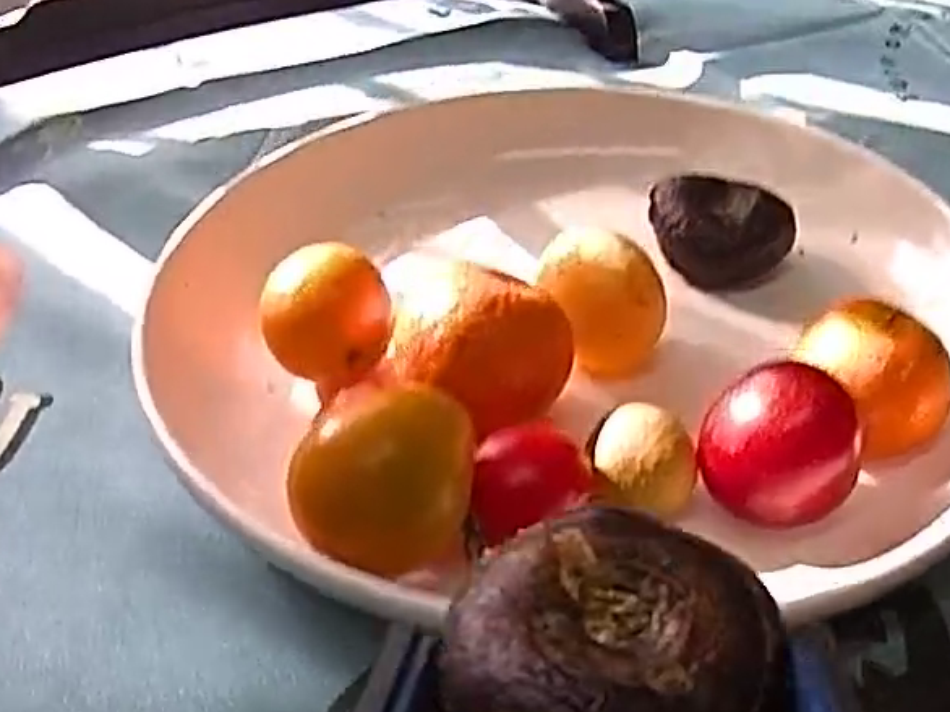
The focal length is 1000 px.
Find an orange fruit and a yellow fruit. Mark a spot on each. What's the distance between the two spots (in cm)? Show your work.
Orange fruit: pixel (383, 458), depth ≈ 19.7 cm
Yellow fruit: pixel (600, 274), depth ≈ 27.0 cm
Difference across the image ≈ 6.2 cm
Depth difference = 27.0 - 19.7 = 7.3 cm
Distance = √(difference across the image² + depth difference²) = √(6.2² + 7.3²) = 9.6 cm
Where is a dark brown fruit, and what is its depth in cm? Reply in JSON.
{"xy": [608, 685], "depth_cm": 10.4}
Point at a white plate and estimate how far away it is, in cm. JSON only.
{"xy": [483, 180], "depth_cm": 36.3}
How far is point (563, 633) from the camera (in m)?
0.109
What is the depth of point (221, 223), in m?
0.300
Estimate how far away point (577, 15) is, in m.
0.523
